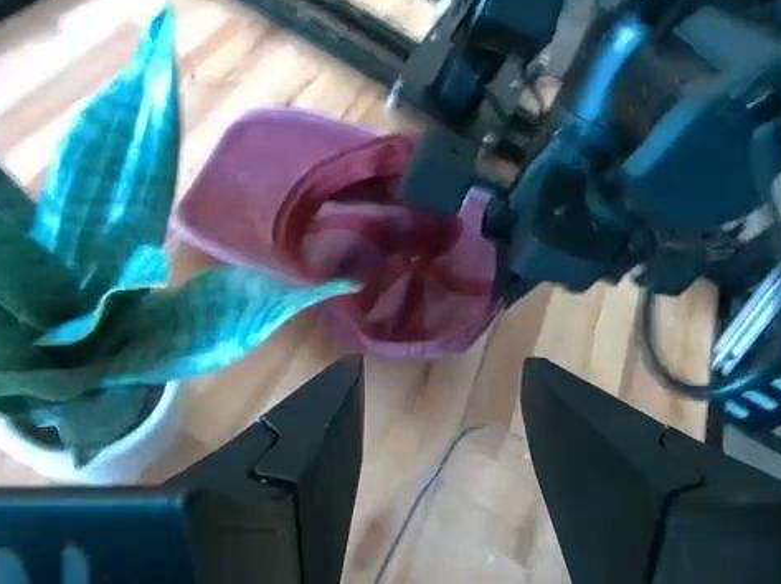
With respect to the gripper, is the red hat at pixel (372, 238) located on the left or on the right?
Left

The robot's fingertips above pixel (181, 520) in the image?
Yep

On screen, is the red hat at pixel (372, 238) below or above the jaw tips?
Above

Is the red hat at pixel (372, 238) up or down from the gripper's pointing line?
Down

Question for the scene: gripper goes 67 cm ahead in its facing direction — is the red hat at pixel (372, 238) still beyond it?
Nope

